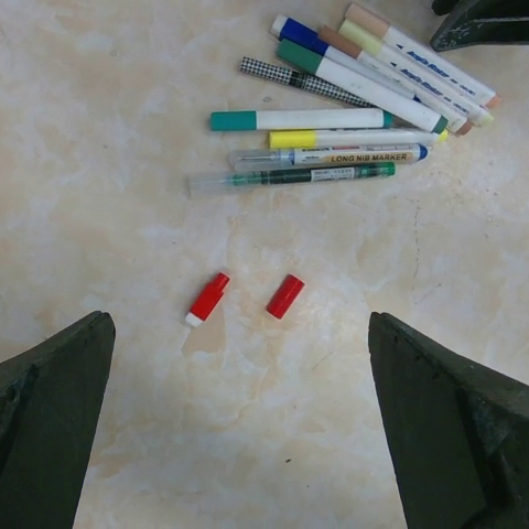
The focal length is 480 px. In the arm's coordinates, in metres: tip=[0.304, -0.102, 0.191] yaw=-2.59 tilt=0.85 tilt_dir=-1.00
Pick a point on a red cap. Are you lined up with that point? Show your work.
Red cap: at (291, 285)
Spot straight below the gripper: (244, 287)
Error right in the image ≈ 0.032 m
Error up in the image ≈ 0.001 m
Image right, in the arm's axes = (cos(yaw), sin(yaw)) = (cos(-2.59), sin(-2.59)) = (-0.852, -0.524)
Image up, in the arm's axes = (-sin(yaw), cos(yaw)) = (0.524, -0.852)
Move = error right · image right + error up · image up = 0.032 · (-0.852, -0.524) + 0.001 · (0.524, -0.852) = (-0.027, -0.018) m
New position = tip + move = (0.304, -0.102) + (-0.027, -0.018) = (0.277, -0.120) m
Length of the move = √((-0.027)² + (-0.018)²) = 0.032 m
Lined up (within 0.02 m)? 0.032 ≥ 0.02, so no
